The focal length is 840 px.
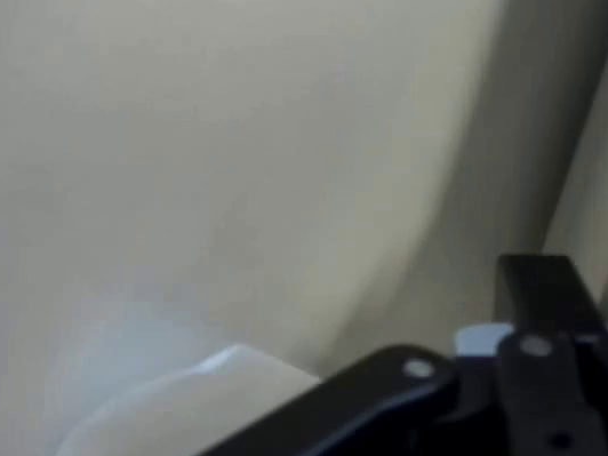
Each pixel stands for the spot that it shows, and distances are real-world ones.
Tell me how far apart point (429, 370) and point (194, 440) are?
0.072m

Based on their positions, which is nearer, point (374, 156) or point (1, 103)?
point (1, 103)

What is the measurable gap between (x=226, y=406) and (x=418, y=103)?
82mm

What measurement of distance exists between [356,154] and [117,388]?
7.1 centimetres

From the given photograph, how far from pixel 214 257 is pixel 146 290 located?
1.6 centimetres

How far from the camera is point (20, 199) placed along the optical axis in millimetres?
131

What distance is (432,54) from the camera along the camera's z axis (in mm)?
194

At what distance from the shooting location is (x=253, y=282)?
177mm

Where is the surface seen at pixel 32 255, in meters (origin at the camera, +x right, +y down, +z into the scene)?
(-0.042, 0.004, 0.136)

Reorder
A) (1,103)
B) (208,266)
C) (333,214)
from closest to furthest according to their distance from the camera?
(1,103) → (208,266) → (333,214)

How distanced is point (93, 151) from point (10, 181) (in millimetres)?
14

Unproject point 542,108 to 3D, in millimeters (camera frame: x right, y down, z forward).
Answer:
(71, -36, 244)

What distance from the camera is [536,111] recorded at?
0.795ft

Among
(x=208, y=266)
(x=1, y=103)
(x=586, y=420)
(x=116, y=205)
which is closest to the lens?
(x=586, y=420)

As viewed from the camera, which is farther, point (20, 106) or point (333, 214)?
point (333, 214)

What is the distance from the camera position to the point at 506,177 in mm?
243

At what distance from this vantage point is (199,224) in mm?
160

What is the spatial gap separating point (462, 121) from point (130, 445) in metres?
0.113

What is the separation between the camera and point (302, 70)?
6.50 inches

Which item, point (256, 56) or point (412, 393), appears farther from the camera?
point (256, 56)

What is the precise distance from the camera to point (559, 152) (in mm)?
264

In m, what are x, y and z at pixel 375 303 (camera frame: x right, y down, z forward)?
(0.019, 0.019, 0.214)

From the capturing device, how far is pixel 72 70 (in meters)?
0.129
